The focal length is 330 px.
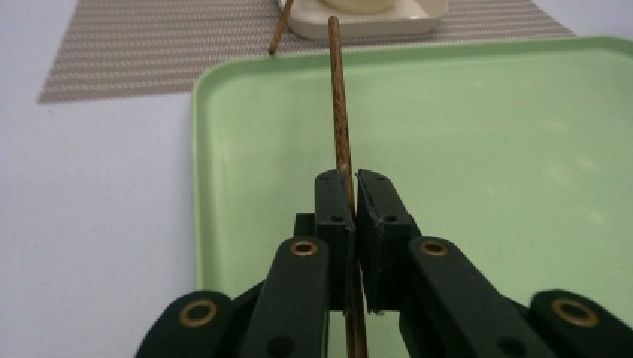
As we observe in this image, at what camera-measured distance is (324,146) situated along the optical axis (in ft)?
0.631

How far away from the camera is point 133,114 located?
0.652 feet

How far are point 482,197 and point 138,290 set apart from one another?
0.578 feet

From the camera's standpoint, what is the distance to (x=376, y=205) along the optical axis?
8.4 centimetres

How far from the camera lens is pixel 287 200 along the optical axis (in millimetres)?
167

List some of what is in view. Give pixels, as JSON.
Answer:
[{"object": "brown chopstick", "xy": [341, 118]}]

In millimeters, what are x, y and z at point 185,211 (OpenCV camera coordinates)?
(-65, 16, 160)

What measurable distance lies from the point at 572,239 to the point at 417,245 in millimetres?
146

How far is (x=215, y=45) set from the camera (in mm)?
251

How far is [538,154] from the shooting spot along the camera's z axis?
0.665ft

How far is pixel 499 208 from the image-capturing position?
0.175 meters

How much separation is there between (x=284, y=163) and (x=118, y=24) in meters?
0.199

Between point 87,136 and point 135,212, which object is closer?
point 135,212

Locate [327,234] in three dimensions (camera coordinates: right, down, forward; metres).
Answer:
(0.003, 0.013, 0.078)

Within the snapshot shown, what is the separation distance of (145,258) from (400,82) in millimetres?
197

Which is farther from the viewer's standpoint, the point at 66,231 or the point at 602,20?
the point at 602,20

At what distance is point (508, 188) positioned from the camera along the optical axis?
18.4 centimetres

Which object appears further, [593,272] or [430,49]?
[430,49]
